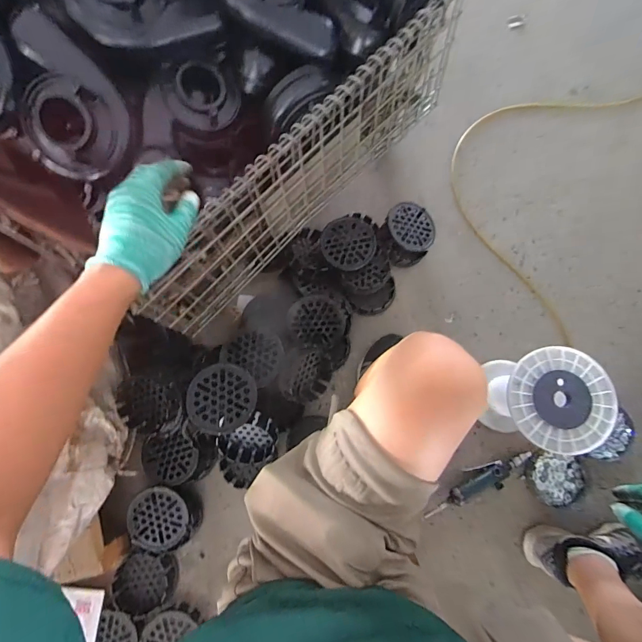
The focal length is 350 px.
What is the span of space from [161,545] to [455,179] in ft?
3.801

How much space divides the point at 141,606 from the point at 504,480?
33.69 inches

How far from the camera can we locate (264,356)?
2.479 feet

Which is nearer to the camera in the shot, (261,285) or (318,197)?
(318,197)

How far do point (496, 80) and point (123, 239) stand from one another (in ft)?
4.185

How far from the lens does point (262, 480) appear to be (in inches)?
16.97

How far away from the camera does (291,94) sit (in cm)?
56.6

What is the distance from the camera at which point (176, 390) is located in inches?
27.83

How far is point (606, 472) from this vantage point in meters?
0.788

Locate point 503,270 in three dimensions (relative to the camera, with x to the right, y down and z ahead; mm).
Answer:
(473, -131, 900)

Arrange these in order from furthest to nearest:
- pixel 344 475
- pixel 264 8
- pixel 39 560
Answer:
pixel 39 560 → pixel 264 8 → pixel 344 475

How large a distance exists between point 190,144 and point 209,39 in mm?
156

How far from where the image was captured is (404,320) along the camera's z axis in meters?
0.874

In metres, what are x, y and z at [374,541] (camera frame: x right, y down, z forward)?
(0.058, 0.239, 0.376)

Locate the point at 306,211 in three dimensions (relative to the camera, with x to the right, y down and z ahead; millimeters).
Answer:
(-31, -232, 736)

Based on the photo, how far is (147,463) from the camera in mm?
786

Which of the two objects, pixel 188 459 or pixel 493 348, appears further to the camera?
pixel 493 348

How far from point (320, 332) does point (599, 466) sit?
70.8 cm

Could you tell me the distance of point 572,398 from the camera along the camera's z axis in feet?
2.065

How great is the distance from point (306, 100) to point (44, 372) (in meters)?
0.524

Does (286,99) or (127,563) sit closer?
(286,99)

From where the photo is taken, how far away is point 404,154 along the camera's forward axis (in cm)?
97.3

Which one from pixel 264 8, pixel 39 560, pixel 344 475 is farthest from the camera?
pixel 39 560
